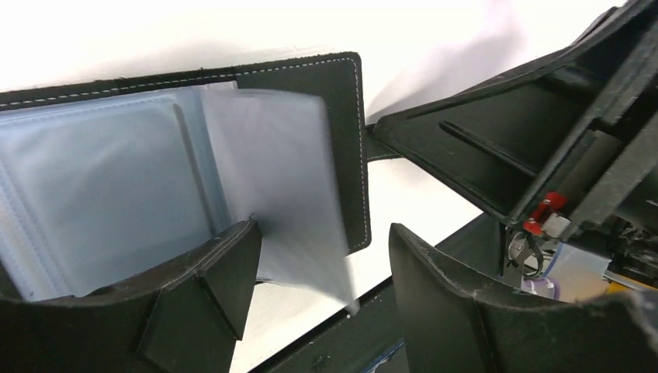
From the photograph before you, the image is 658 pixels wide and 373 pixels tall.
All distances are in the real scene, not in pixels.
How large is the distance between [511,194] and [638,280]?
0.732ft

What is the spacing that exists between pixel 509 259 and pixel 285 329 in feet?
0.818

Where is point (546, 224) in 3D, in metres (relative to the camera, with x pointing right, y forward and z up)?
(0.090, 0.141, -0.014)

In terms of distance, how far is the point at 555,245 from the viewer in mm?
401

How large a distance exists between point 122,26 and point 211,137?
4.7cm

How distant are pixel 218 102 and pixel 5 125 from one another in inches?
2.43

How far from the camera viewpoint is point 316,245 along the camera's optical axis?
14.7 cm

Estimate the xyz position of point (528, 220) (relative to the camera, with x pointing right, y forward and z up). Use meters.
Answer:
(0.089, 0.152, -0.013)

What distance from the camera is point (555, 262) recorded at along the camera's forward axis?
0.426m

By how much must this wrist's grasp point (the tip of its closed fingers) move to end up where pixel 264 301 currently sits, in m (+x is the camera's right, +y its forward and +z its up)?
(-0.033, 0.034, -0.044)

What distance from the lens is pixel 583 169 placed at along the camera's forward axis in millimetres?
137

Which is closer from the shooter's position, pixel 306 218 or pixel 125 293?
pixel 125 293

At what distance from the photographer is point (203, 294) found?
88 millimetres

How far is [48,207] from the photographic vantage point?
10.6 cm

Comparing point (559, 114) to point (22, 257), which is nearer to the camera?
point (22, 257)

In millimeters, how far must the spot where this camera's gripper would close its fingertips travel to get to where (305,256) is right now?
15

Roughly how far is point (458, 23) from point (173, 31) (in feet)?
0.548

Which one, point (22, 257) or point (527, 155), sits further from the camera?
point (527, 155)

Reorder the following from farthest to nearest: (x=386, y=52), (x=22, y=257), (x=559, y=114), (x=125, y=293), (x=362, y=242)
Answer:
1. (x=362, y=242)
2. (x=386, y=52)
3. (x=559, y=114)
4. (x=22, y=257)
5. (x=125, y=293)

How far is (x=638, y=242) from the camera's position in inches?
10.95

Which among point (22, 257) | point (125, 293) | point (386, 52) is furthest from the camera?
point (386, 52)

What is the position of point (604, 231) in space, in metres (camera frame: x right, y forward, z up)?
(0.245, 0.300, -0.037)

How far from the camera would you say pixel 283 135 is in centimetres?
12.8

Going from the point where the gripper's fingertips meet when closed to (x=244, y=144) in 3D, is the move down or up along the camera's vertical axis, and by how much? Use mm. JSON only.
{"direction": "up", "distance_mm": 35}

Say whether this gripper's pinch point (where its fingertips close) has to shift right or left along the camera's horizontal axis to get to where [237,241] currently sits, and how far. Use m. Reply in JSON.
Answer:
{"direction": "left", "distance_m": 0.029}

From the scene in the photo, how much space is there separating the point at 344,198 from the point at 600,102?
0.388ft

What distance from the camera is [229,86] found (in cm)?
13.4
